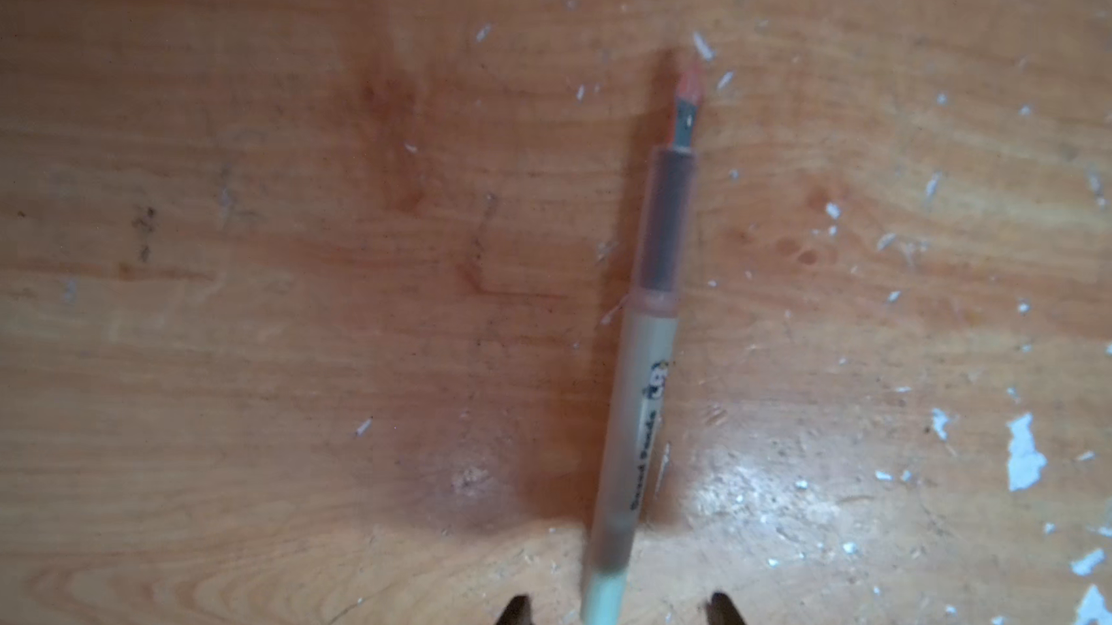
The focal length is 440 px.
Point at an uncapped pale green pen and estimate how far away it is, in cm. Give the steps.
Position in the image: (636, 396)
Edges: (619, 349), (672, 358)
Span in pixels = √((672 - 619)² + (358 - 349)²) = 54 px
Actual span ≈ 1.2 cm
Depth = focal length · actual span / span in pixels = 440 · 1.2 / 54 = 9.8 cm
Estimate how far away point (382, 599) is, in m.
0.12
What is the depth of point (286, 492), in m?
0.11
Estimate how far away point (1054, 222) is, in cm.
9.8
